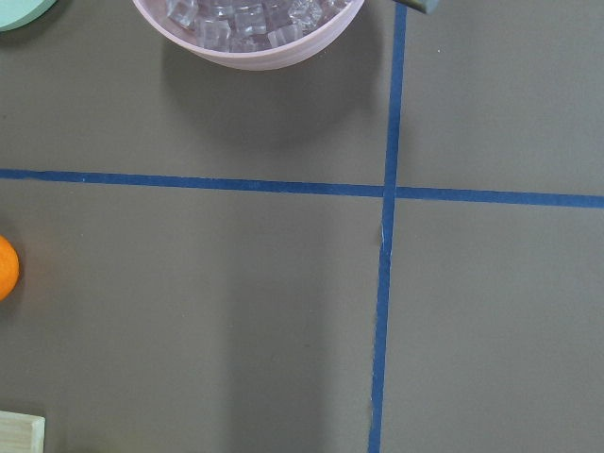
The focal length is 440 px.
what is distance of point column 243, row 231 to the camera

39.9 cm

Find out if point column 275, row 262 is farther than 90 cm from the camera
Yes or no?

no

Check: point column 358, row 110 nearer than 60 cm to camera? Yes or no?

yes

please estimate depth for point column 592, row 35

36.7 cm

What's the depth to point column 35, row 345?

42.0 cm

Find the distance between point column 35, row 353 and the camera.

42.0 cm

